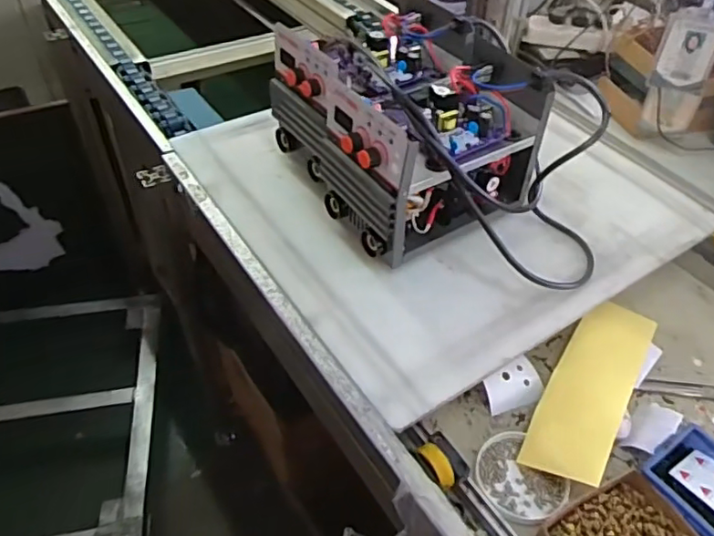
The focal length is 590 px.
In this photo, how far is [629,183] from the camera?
86.6cm

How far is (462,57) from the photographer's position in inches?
31.49

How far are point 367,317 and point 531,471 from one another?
9.73 inches

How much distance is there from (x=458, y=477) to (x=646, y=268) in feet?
1.269

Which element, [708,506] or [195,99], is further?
[195,99]

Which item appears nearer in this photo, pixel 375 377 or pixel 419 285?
pixel 375 377

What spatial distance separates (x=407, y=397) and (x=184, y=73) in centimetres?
99.1

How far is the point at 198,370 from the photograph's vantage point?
1.283m

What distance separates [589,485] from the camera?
0.596 metres

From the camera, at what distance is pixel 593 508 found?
1.906 ft

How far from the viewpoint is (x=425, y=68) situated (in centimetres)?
81.6

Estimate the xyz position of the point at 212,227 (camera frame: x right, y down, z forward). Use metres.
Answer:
(-0.186, -0.053, 0.779)

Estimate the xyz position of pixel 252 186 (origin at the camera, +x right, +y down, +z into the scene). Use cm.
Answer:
(-14.6, -11.5, 84.1)

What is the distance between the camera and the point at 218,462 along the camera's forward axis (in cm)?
130.6

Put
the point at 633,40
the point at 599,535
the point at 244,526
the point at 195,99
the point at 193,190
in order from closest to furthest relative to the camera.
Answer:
the point at 599,535 < the point at 193,190 < the point at 633,40 < the point at 195,99 < the point at 244,526

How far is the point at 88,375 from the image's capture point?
165.2 cm

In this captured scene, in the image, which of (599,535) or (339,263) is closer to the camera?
(599,535)

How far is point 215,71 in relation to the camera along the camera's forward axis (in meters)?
1.369

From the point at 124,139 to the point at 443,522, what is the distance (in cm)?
111.9

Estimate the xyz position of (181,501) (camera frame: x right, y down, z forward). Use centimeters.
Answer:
(-35.6, 47.8, 124.3)

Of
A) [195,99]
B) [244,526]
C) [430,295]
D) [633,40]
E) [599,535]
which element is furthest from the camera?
[244,526]

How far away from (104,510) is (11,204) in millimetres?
696

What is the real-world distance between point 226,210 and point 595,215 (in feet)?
1.675
